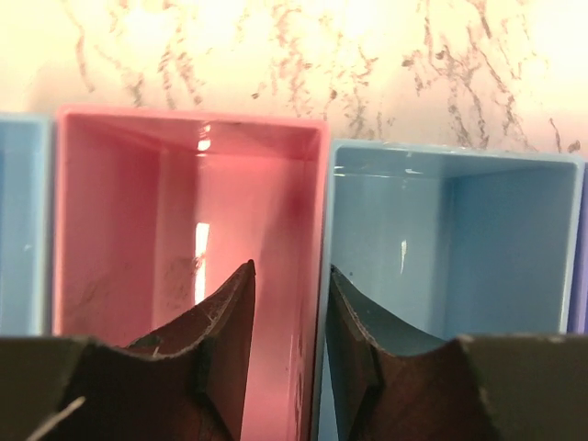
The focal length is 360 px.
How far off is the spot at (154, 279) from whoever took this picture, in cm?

17.0

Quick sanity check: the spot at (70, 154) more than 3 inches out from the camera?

yes

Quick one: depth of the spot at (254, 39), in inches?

6.6

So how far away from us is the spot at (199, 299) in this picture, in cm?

17.2

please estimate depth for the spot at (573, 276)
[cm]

12.5

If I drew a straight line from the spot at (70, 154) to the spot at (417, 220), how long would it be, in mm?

144

